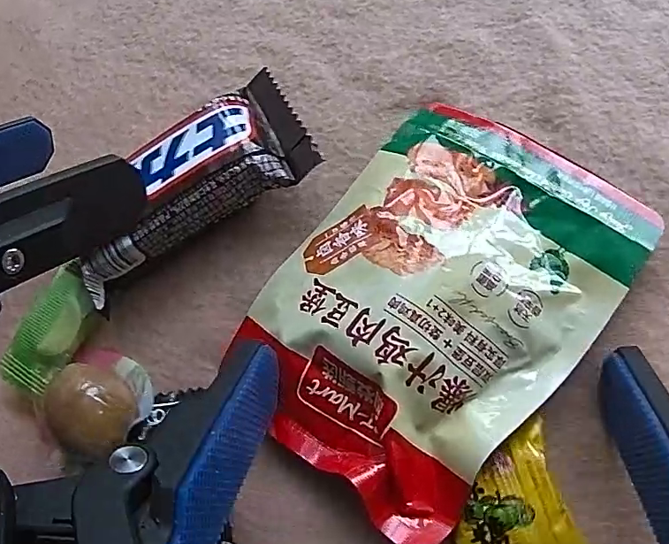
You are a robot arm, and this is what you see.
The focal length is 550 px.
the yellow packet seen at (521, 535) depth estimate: 0.097 m
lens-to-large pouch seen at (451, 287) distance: 0.113 m
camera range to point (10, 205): 0.098 m
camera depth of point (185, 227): 0.138 m
